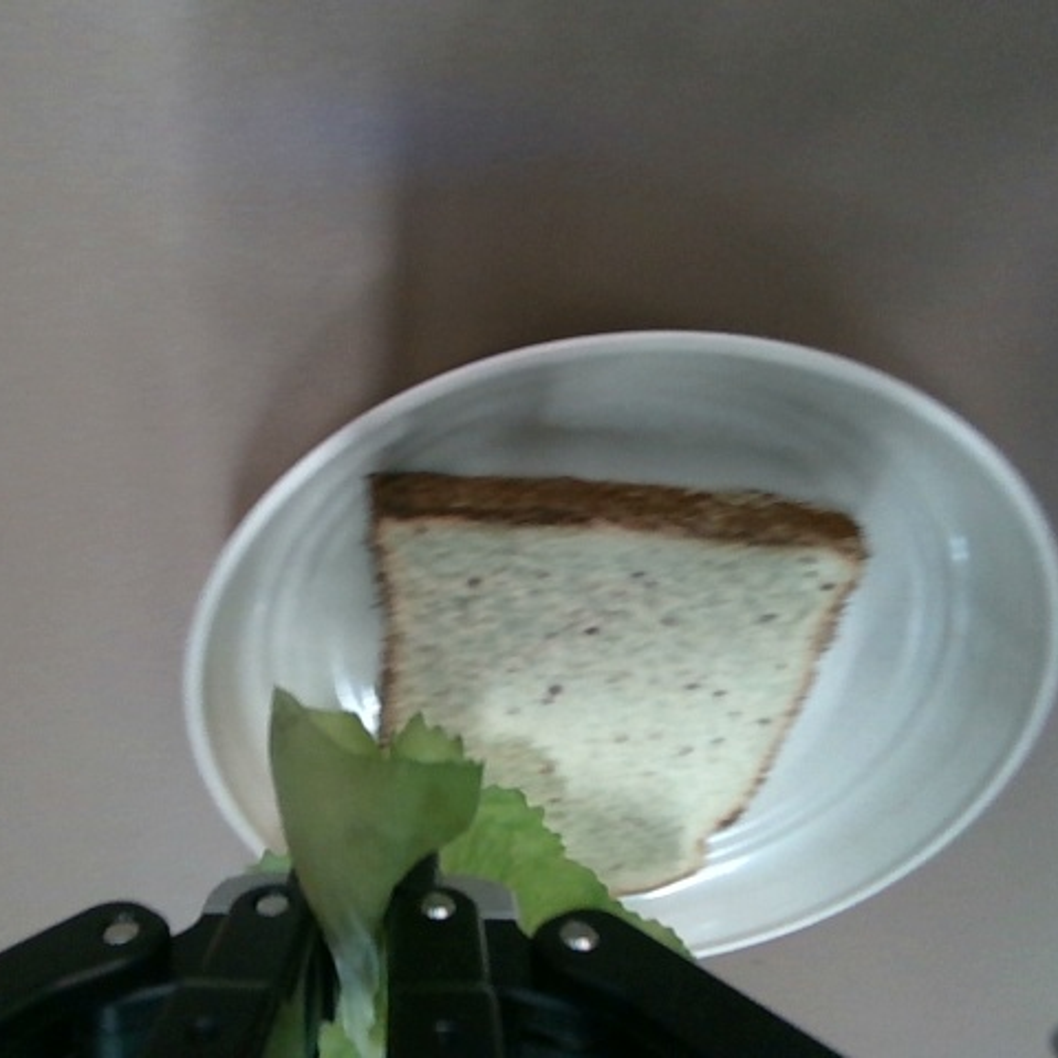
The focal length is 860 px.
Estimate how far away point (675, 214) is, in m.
0.162
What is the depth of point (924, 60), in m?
0.146
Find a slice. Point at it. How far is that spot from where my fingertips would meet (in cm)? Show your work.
Where the fingertips would meet: pixel (381, 843), depth ~ 16.4 cm
Slice: pixel (620, 640), depth ~ 19.8 cm
Forward = object depth - fingertip depth = 19.8 - 16.4 = 3.4 cm
Right of the fingertips ~ 5.3 cm
Down from the fingertips ~ -3.5 cm
Distance = sqrt(forward**2 + right**2 + down**2) = sqrt(3.4**2 + 5.3**2 + (-3.5)**2) = 7.2 cm
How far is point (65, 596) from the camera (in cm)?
21.5
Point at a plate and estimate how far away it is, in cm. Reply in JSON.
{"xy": [924, 715], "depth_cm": 21.6}
